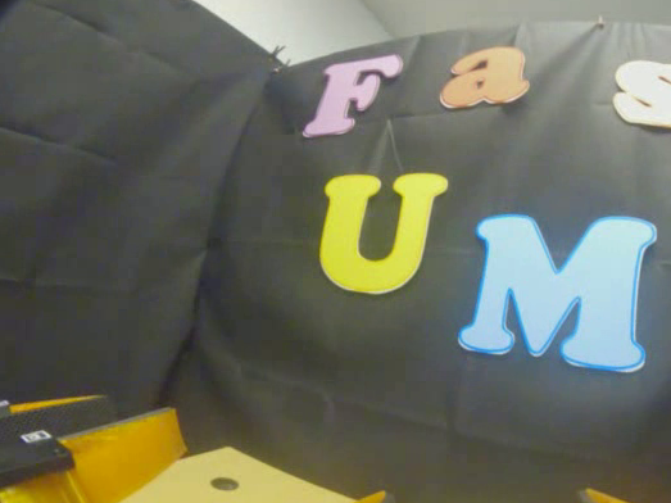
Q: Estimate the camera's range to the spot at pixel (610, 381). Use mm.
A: 540 millimeters
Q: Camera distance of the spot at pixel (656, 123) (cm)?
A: 60.9 centimeters
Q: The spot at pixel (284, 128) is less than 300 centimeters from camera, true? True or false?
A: true
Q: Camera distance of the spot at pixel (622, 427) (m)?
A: 0.501 meters
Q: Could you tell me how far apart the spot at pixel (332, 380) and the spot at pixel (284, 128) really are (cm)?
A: 83.6 centimeters
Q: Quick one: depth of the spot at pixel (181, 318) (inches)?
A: 44.6 inches
